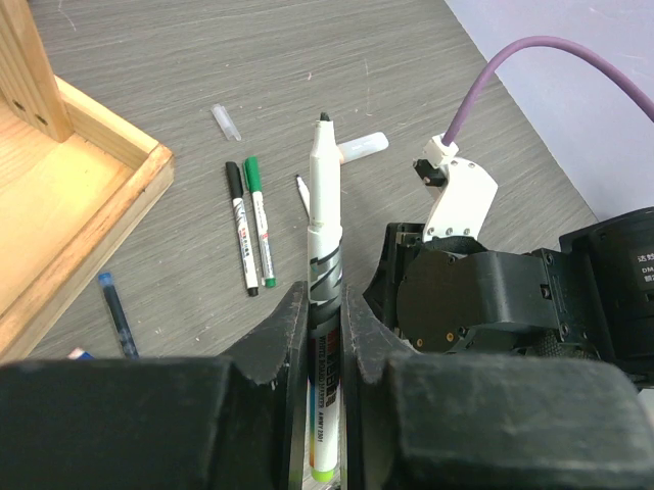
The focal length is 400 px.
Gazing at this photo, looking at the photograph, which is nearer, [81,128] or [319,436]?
[319,436]

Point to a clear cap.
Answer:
(226, 121)

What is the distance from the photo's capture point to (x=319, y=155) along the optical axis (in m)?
0.104

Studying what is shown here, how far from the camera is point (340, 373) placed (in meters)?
0.126

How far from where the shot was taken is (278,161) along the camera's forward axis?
0.444 meters

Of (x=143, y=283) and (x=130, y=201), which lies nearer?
(x=130, y=201)

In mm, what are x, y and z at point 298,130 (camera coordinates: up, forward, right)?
(136, 469, -33)

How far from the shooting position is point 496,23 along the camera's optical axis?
66.0 centimetres

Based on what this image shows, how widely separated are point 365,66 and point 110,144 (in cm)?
34.6

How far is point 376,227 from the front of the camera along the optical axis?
1.519 feet

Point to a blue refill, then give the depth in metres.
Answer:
(115,311), 0.331 metres

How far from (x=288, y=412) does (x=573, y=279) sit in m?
0.201

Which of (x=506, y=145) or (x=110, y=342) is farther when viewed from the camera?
(x=506, y=145)

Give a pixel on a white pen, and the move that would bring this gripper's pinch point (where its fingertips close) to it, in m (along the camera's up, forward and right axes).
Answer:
[325, 226], offset (0.023, -0.039, 0.002)

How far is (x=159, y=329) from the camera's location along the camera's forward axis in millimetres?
345

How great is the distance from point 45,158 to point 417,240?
0.330 m

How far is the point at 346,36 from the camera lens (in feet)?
1.812

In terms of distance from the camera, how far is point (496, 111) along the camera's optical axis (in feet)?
2.024

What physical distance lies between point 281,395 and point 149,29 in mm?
498

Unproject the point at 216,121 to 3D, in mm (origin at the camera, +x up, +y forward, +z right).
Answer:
(135, 433, -120)
